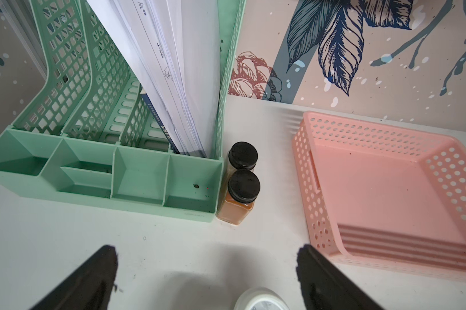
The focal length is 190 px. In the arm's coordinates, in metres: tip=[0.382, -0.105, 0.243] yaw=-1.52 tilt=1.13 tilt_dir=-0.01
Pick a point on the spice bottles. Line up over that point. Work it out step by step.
Spice bottles: at (242, 183)
Going straight down, the gripper lands at: (186, 284)
Gap right in the image ≈ 0.064 m
Gap up in the image ≈ 0.101 m
Image right, in the arm's axes = (cos(yaw), sin(yaw)) = (cos(-1.52), sin(-1.52)) = (0.051, -0.999)
Image up, in the arm's axes = (-sin(yaw), cos(yaw)) = (0.999, 0.051)
Move = gap right * image right + gap up * image up = 0.064 * (0.051, -0.999) + 0.101 * (0.999, 0.051) = (0.104, -0.059) m
Target = tip + move = (0.382, -0.105) + (0.104, -0.059) = (0.486, -0.164) m
Length of the move = sqrt(0.104^2 + (-0.059)^2) = 0.120 m
Lined up before the move (within 0.02 m)? 0.120 >= 0.02, so no
